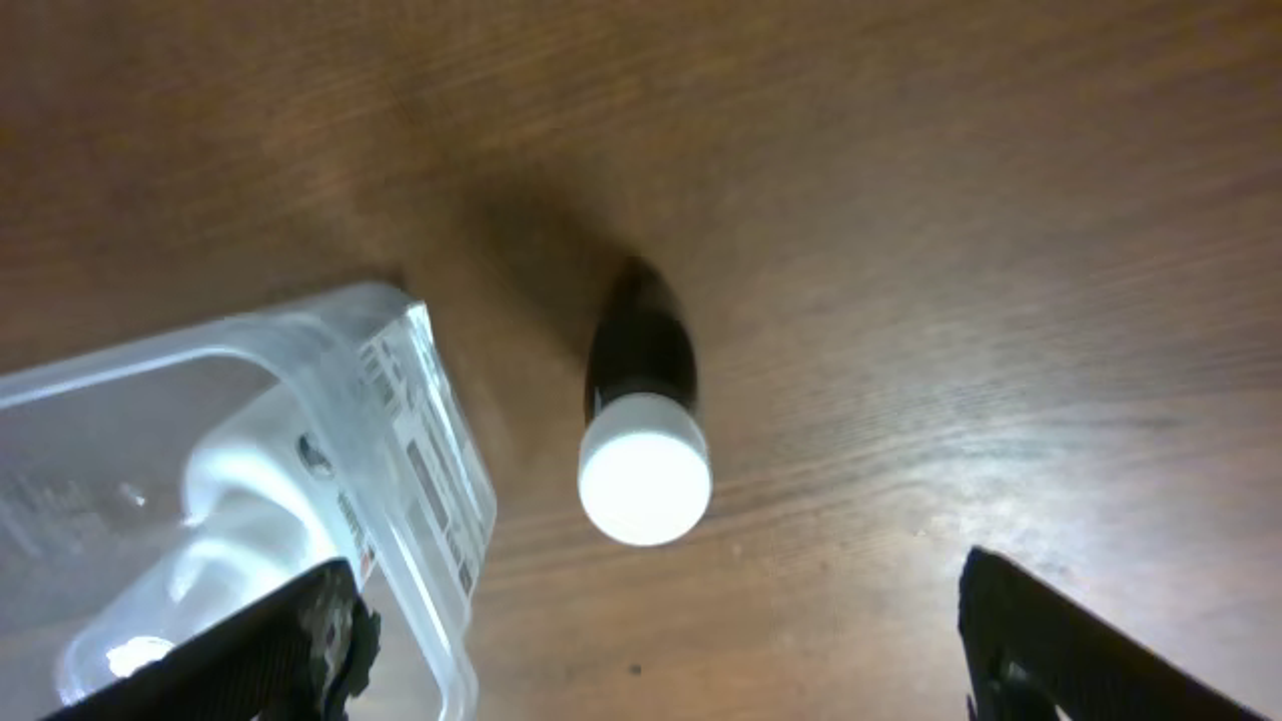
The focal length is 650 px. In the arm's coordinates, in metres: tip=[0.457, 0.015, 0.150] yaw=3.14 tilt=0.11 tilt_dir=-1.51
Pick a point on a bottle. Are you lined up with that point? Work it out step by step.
Bottle: pixel (644, 451)
Spot straight below the gripper: (637, 450)
Gap right in the image ≈ 0.002 m
Gap up in the image ≈ -0.001 m
Image right, in the arm's axes = (cos(yaw), sin(yaw)) = (cos(3.14), sin(3.14)) = (-1.000, 0.002)
Image up, in the arm's axes = (-sin(yaw), cos(yaw)) = (-0.002, -1.000)
Move = gap right × image right + gap up × image up = 0.002 × (-1.000, 0.002) + (-0.001) × (-0.002, -1.000) = (-0.002, 0.001) m
New position = tip + move = (0.457, 0.015) + (-0.002, 0.001) = (0.455, 0.016) m
Length of the move = √((-0.002)² + 0.001²) = 0.002 m
Lined up (within 0.02 m)? 0.002 < 0.02, so yes
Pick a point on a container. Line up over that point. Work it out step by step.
Container: pixel (237, 449)
Spot straight below the gripper: (637, 450)
Gap right in the image ≈ -0.099 m
Gap up in the image ≈ -0.009 m
Image right, in the arm's axes = (cos(yaw), sin(yaw)) = (cos(3.14), sin(3.14)) = (-1.000, 0.002)
Image up, in the arm's axes = (-sin(yaw), cos(yaw)) = (-0.002, -1.000)
Move = gap right × image right + gap up × image up = -0.099 × (-1.000, 0.002) + (-0.009) × (-0.002, -1.000) = (0.099, 0.009) m
New position = tip + move = (0.457, 0.015) + (0.099, 0.009) = (0.556, 0.024) m
Length of the move = √(0.099² + 0.009²) = 0.099 m
Lined up already (within 0.02 m)? 0.099 ≥ 0.02, so no
